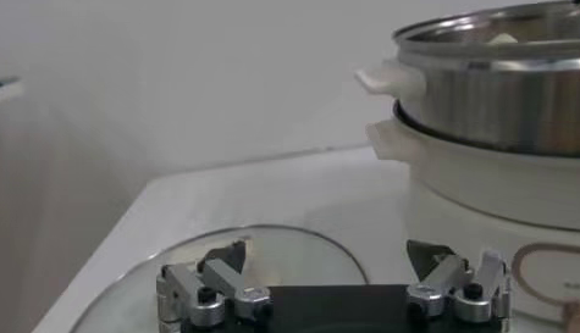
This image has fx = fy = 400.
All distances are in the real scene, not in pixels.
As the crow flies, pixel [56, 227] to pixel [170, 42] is 43.1cm.
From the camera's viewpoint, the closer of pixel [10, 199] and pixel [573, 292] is pixel [573, 292].
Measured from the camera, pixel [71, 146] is 72.9cm away.
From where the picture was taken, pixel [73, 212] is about 78.0cm away.
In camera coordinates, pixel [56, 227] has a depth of 79.2cm.
